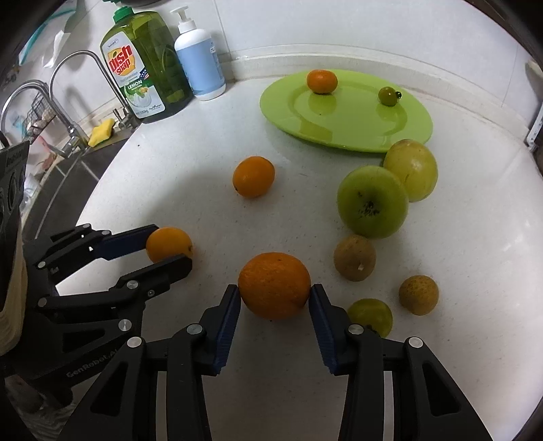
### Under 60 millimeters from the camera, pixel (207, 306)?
no

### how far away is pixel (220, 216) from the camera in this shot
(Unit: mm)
174

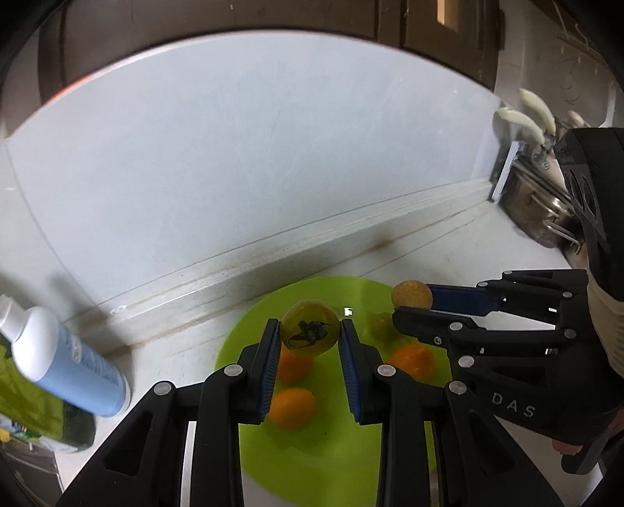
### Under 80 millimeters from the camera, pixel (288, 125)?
no

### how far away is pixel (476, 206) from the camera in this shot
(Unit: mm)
417

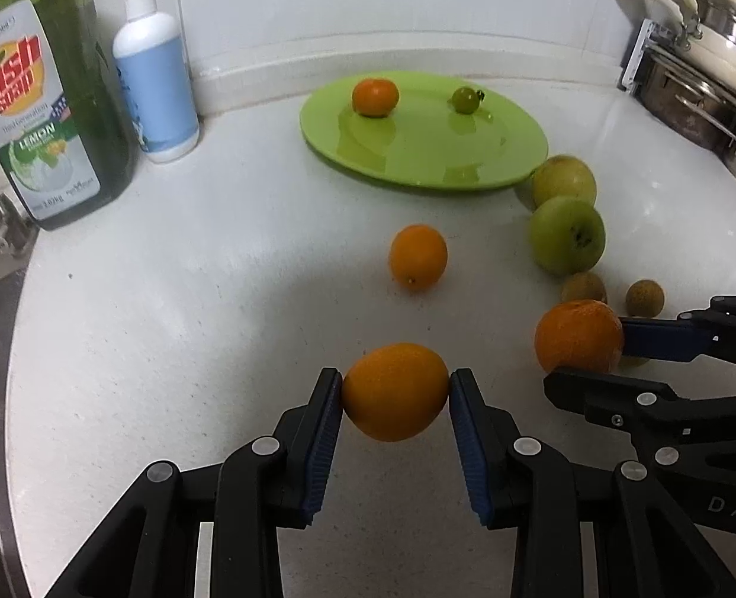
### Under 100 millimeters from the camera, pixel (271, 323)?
no

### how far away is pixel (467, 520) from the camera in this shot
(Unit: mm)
132

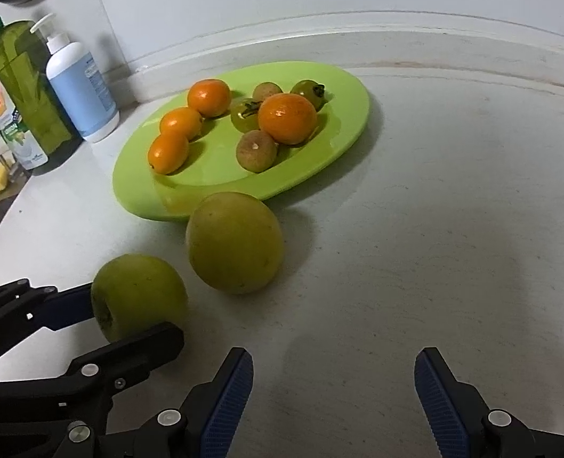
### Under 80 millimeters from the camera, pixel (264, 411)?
no

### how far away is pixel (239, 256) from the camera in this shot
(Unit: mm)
146

